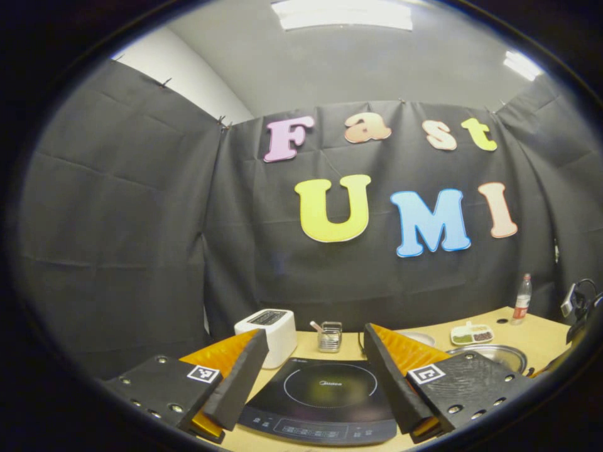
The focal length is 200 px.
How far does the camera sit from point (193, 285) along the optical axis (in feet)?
2.80

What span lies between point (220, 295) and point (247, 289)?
0.17 m

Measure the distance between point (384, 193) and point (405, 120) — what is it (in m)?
0.60

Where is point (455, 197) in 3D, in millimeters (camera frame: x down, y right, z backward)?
(-169, 760, -780)

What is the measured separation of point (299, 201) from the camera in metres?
0.97

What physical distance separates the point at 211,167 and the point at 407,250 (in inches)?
47.45

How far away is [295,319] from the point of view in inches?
34.12

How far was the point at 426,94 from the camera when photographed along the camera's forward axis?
63.05 inches

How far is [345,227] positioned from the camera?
2.918 feet

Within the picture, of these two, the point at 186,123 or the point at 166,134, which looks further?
the point at 186,123

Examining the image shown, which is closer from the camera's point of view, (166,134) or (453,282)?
(453,282)

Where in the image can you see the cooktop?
(324,398)

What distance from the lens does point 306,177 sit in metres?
1.00

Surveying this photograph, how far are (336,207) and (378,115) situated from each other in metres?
0.75

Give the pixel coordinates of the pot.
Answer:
(490, 355)

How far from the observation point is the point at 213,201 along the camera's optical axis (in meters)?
1.06

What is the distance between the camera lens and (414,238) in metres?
0.81

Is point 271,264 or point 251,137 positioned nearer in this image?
point 271,264

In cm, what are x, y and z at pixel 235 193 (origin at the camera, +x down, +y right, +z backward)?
(-20.3, -36.5, -105.9)
